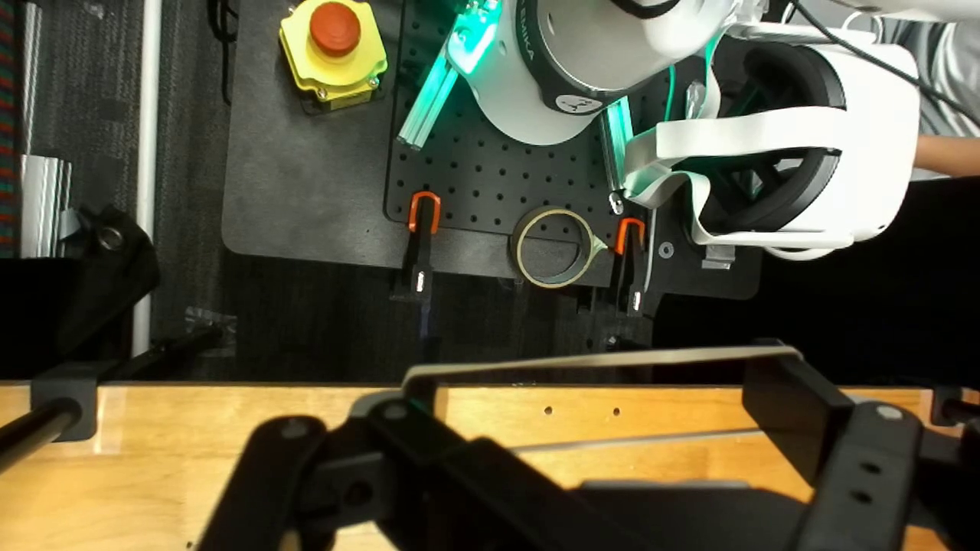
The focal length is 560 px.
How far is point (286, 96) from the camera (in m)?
0.521
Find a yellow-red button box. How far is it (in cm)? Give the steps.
Pixel: (336, 60)
Edge pixels: (288, 65), (379, 36)
Apparent size = sqrt((379 - 288)**2 + (65 - 36)**2) = 96 px
Actual size ~ 8.2 cm
Depth = focal length * actual size / apparent size = 560 * 8.2 / 96 = 47.8 cm
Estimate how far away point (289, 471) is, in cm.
9.5
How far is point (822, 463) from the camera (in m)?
0.125
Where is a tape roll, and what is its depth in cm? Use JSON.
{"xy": [529, 259], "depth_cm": 58.7}
